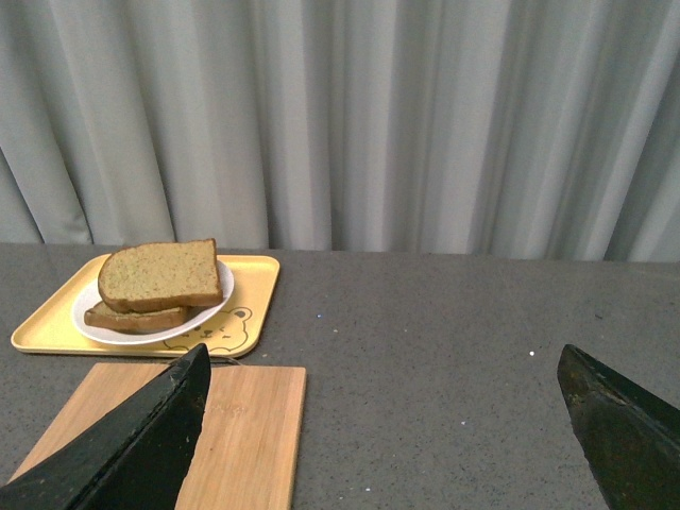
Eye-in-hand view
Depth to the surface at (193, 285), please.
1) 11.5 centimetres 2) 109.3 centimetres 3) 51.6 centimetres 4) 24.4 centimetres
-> 3) 51.6 centimetres
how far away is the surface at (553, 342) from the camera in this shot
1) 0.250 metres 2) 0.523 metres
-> 2) 0.523 metres
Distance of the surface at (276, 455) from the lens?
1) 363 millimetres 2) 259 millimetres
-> 1) 363 millimetres
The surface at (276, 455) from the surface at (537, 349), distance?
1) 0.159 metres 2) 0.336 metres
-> 2) 0.336 metres
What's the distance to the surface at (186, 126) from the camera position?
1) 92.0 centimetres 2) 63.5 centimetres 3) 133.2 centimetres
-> 2) 63.5 centimetres
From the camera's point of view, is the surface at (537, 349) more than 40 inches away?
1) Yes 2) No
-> 2) No
